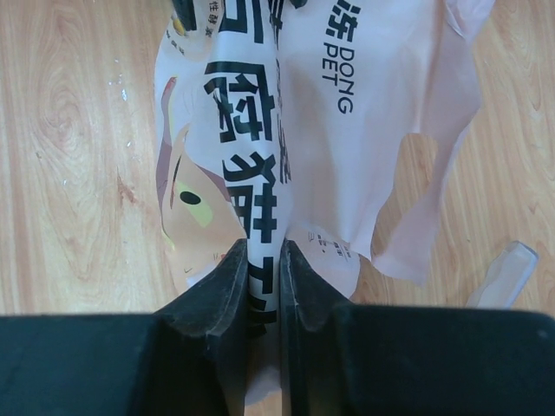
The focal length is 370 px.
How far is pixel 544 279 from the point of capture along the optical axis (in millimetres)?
322

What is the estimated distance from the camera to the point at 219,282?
10.0cm

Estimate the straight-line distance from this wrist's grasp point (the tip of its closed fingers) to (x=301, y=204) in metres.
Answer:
0.028

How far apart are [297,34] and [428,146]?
7.96 inches

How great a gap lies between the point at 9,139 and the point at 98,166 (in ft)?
0.217

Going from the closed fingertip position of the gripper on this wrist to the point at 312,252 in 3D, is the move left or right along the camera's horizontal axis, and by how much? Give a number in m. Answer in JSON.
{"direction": "right", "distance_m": 0.026}

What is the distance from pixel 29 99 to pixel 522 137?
1.314 ft

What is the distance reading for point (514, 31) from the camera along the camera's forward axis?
0.330m

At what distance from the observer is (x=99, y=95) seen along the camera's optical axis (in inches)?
10.81

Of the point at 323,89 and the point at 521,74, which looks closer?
the point at 323,89

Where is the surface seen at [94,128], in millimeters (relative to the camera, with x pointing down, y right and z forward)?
(-60, -138, 273)

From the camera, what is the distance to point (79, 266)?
266mm

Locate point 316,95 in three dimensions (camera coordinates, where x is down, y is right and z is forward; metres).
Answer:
(-0.046, 0.016, 0.153)

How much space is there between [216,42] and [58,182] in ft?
0.701

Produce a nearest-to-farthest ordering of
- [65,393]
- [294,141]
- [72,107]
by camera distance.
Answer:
[65,393], [294,141], [72,107]

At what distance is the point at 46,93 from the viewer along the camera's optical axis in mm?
269

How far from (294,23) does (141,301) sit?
8.57 inches

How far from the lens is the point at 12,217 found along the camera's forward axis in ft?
0.856

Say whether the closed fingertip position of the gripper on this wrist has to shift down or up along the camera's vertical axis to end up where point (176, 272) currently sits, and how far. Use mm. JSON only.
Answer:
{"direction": "down", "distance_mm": 31}

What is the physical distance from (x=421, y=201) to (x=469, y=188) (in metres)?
0.048

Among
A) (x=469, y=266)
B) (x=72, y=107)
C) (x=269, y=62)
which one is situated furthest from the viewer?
(x=469, y=266)

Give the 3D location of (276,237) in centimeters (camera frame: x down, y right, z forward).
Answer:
(0.9, -0.1, 11.5)

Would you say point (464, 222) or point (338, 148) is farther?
point (464, 222)

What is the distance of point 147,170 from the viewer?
0.277 m

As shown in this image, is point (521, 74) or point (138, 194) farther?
point (521, 74)

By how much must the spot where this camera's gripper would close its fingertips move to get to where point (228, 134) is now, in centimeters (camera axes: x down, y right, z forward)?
(-4.0, -0.4, -3.4)

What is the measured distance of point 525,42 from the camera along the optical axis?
33.1 cm
